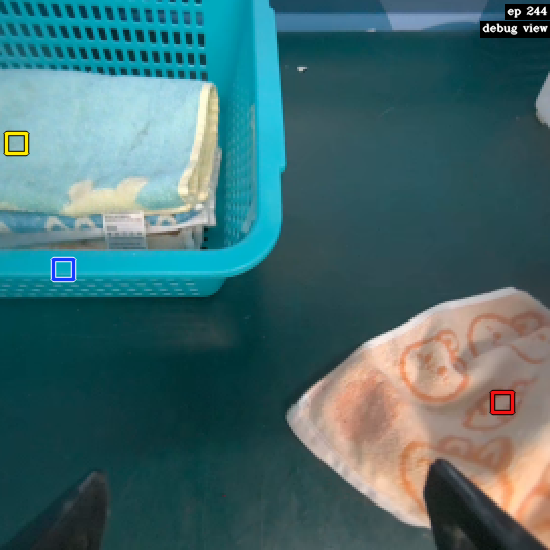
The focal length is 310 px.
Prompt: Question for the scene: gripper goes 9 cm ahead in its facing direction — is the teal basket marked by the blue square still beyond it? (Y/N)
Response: N

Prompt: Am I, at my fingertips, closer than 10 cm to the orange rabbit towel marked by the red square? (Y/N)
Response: N

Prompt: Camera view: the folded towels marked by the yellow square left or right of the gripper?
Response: left

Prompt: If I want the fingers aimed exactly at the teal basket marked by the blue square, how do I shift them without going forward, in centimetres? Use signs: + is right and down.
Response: [-9.0, -3.1]

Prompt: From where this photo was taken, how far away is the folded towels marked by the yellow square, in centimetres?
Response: 23.0

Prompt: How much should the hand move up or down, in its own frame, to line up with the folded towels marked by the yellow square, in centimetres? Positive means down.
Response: -7.2

